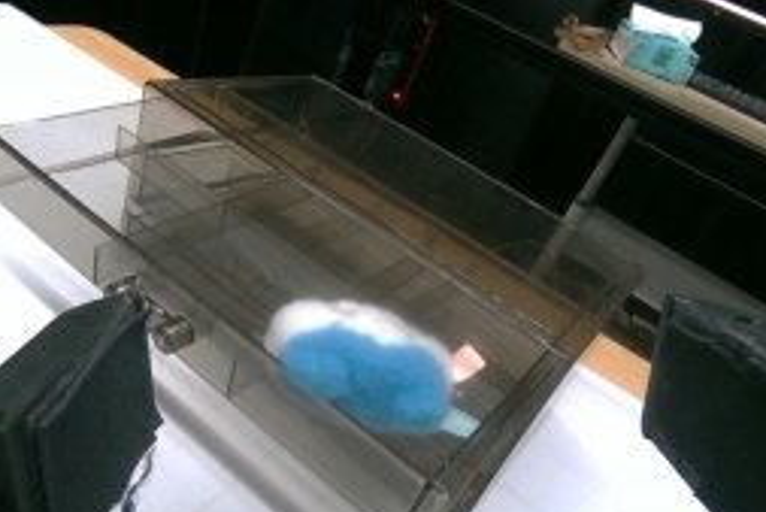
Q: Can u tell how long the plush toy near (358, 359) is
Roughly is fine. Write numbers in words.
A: Six centimetres
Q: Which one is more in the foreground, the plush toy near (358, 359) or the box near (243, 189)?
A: The plush toy
